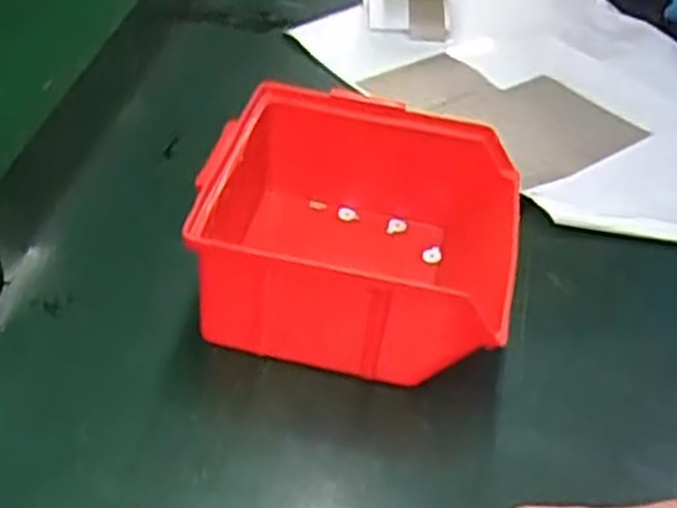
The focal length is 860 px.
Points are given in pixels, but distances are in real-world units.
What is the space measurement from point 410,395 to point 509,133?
0.703 feet

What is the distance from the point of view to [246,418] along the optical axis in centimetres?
35.5

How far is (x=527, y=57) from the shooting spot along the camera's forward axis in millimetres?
627

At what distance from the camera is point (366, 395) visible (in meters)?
0.369

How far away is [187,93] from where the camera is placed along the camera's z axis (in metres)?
0.503

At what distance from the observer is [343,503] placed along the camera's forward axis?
0.328 meters

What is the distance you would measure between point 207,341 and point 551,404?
153 millimetres

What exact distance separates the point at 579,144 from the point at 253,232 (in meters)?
0.208

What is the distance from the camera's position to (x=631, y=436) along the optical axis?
0.380 metres

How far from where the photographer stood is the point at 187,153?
470mm

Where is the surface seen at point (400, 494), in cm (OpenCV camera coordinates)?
(2.4, 9.3, 33.6)

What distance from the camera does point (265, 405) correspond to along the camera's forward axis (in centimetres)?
36.1

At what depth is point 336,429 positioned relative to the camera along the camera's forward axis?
0.354 m

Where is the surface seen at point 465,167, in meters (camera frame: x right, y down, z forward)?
(0.062, -0.042, 0.419)

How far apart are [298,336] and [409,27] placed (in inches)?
11.93

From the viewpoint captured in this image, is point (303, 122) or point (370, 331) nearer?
point (370, 331)

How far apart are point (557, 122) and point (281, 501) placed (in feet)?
1.009

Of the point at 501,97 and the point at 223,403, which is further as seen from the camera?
the point at 501,97

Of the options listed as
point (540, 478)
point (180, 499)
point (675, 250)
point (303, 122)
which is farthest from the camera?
point (675, 250)

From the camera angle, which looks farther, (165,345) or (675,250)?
(675,250)

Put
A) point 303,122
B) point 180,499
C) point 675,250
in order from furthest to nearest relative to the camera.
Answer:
point 675,250 > point 303,122 > point 180,499

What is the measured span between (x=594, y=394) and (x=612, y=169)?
0.539ft

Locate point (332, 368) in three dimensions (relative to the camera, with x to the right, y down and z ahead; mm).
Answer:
(-3, 49, 370)
